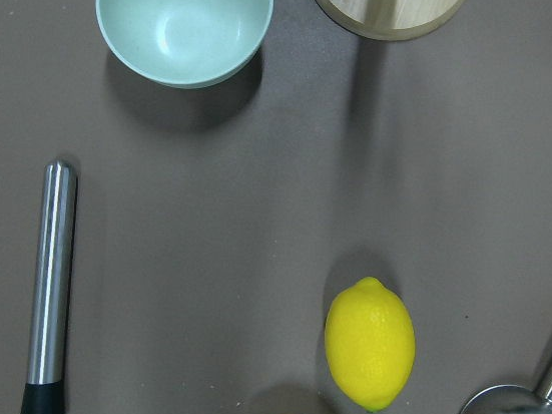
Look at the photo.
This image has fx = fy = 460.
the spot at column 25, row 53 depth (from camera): 16 inches
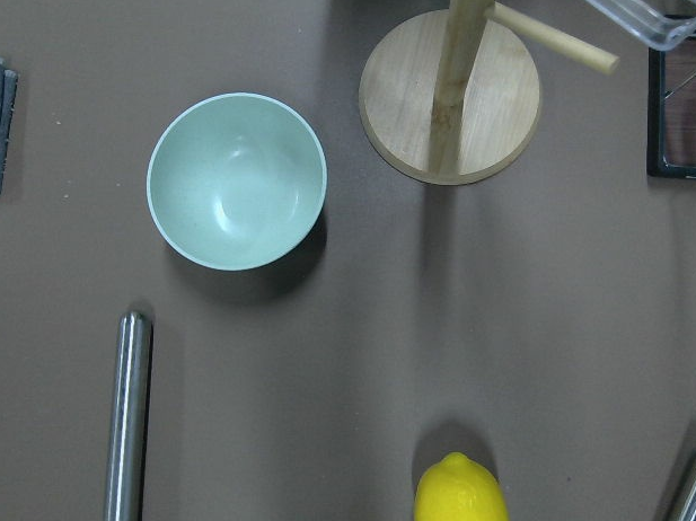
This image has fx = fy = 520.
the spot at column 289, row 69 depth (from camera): 18 inches
